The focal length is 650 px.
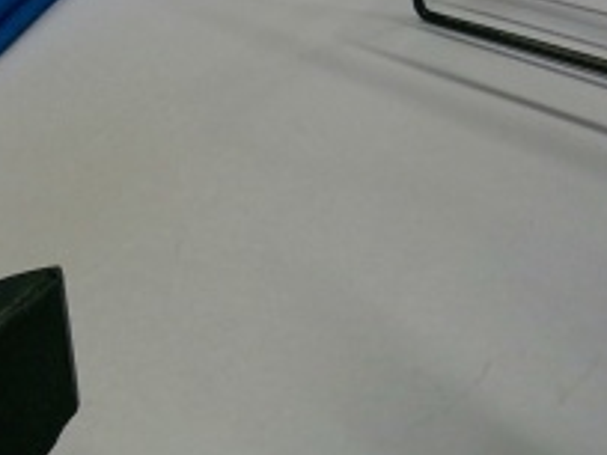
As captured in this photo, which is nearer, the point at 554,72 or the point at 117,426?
the point at 117,426

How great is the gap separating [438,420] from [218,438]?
55mm

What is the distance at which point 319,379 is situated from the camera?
0.166m

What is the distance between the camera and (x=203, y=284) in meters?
0.196

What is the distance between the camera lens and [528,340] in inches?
6.24

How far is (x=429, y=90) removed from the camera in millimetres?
231

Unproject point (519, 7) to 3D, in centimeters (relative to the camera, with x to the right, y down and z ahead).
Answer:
(8.4, -8.6, 25.1)

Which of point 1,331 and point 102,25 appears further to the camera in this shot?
point 102,25

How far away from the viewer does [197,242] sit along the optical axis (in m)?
0.209

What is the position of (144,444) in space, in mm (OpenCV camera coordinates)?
(-41, 56, 165)

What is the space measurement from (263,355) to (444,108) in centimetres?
10.8

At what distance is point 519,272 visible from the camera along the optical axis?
17.3cm

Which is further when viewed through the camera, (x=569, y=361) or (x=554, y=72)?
(x=554, y=72)

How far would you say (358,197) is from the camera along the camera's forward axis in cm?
20.5

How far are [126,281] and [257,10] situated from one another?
15.3cm

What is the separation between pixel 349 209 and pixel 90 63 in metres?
0.165

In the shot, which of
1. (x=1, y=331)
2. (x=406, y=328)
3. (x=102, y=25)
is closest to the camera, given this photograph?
(x=1, y=331)

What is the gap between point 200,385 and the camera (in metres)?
0.173

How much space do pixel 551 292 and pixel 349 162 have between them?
81 mm

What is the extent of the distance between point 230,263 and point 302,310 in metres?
0.031

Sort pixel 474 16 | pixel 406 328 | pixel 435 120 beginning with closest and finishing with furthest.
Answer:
pixel 406 328 < pixel 435 120 < pixel 474 16

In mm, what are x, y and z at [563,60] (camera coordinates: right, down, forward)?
(91, -58, 225)

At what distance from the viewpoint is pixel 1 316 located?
0.075m
